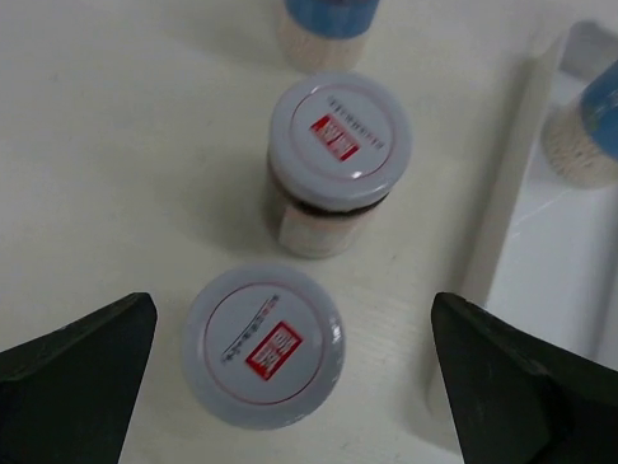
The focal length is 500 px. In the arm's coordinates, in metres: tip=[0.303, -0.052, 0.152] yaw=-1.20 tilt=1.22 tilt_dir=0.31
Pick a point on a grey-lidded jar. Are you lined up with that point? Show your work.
Grey-lidded jar: at (340, 144)
Going straight down, the gripper lands at: (276, 327)
Error right in the image ≈ 0.025 m
Error up in the image ≈ 0.077 m
Image right, in the arm's axes = (cos(yaw), sin(yaw)) = (cos(-1.20), sin(-1.20)) = (0.362, -0.932)
Image up, in the arm's axes = (-sin(yaw), cos(yaw)) = (0.932, 0.362)
Move = error right × image right + error up × image up = 0.025 × (0.362, -0.932) + 0.077 × (0.932, 0.362) = (0.081, 0.005) m
New position = tip + move = (0.303, -0.052) + (0.081, 0.005) = (0.384, -0.047) m
Distance to move = √(0.081² + 0.005²) = 0.081 m
Lined up (within 0.02 m)? 0.081 ≥ 0.02, so no
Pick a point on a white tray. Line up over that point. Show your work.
White tray: at (598, 271)
Going straight down, the gripper lands at: (276, 327)
Error right in the image ≈ 0.212 m
Error up in the image ≈ 0.056 m
Image right, in the arm's axes = (cos(yaw), sin(yaw)) = (cos(-1.20), sin(-1.20)) = (0.362, -0.932)
Image up, in the arm's axes = (-sin(yaw), cos(yaw)) = (0.932, 0.362)
Move = error right × image right + error up × image up = 0.212 × (0.362, -0.932) + 0.056 × (0.932, 0.362) = (0.129, -0.177) m
New position = tip + move = (0.303, -0.052) + (0.129, -0.177) = (0.432, -0.229) m
Distance to move = √(0.129² + (-0.177)²) = 0.219 m
Lined up already (within 0.02 m)? 0.219 ≥ 0.02, so no
